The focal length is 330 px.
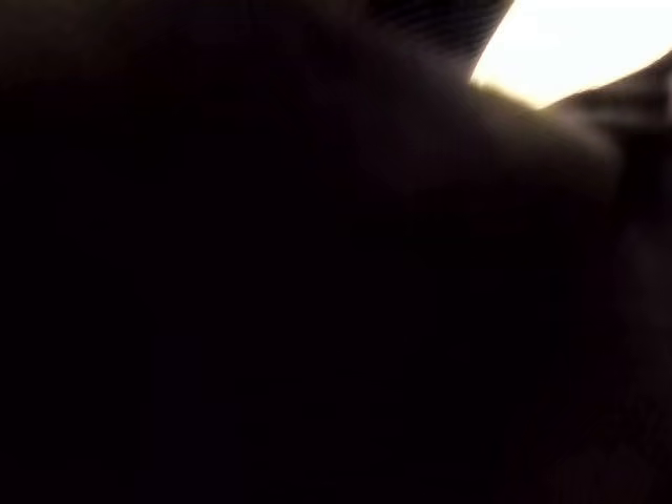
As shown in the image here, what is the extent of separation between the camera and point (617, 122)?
0.081m

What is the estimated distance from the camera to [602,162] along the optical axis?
0.241 feet

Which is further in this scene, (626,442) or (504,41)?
(504,41)

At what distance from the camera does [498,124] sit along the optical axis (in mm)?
66

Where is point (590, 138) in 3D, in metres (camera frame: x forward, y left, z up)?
(0.072, -0.059, 0.028)

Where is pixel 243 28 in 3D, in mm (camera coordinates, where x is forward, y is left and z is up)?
(51, 12, 37)

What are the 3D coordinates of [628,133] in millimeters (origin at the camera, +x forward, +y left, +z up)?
(79, -74, 32)

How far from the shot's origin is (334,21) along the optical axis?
0.198 feet

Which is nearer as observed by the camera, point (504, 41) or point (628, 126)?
point (628, 126)

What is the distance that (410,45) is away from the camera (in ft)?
0.230

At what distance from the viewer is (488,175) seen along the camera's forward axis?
7.1cm

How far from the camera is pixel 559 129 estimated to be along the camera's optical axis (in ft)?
0.232

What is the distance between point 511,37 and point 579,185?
0.255m

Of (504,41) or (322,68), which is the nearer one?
(322,68)

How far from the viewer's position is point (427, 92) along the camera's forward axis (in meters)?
0.067

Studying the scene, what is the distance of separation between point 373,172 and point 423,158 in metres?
0.013

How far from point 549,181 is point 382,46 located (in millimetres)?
46

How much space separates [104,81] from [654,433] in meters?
0.115

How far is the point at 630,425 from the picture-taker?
0.214 feet

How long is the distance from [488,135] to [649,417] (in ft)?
0.214
